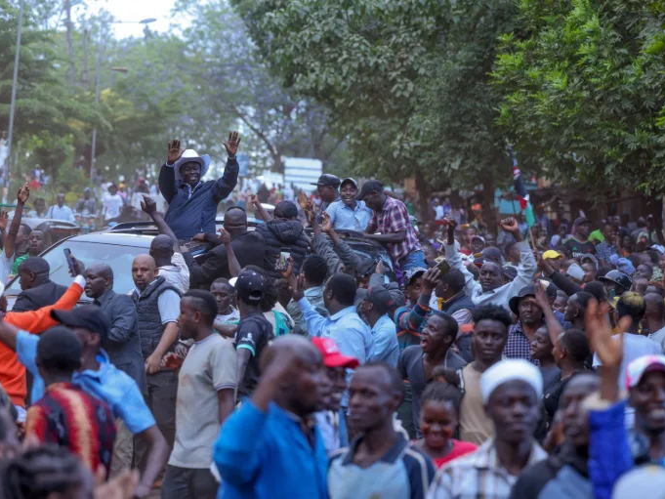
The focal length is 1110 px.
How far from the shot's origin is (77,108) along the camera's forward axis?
3366 cm

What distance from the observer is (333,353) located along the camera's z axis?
196 inches

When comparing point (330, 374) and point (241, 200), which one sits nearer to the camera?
point (330, 374)

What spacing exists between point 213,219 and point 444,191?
88.0 ft

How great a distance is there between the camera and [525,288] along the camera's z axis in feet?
25.8

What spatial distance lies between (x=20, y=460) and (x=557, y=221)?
2991 cm

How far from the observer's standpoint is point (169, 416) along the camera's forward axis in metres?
8.07

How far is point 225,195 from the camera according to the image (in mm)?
10291

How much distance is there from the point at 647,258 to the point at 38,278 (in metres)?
9.28

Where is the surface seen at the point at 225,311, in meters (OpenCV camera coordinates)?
(-0.75, 0.43, 7.72)

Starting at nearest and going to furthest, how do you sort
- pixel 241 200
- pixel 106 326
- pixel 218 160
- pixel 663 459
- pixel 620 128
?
1. pixel 663 459
2. pixel 106 326
3. pixel 620 128
4. pixel 241 200
5. pixel 218 160

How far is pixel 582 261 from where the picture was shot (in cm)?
1361

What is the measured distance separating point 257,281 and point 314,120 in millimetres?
43973

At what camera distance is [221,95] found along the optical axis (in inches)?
2075

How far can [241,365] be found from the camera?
668 cm

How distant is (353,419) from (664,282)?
191 inches

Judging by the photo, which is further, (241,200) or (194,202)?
(241,200)

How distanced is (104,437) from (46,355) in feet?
1.47

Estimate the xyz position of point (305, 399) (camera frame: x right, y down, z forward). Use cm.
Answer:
(-10, 55, 404)

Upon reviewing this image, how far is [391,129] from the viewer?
81.8ft

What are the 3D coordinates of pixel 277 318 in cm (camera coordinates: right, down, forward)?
(-37, 47, 752)

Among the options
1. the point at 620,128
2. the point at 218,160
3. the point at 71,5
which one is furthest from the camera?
the point at 218,160

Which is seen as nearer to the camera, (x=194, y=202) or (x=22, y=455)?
(x=22, y=455)
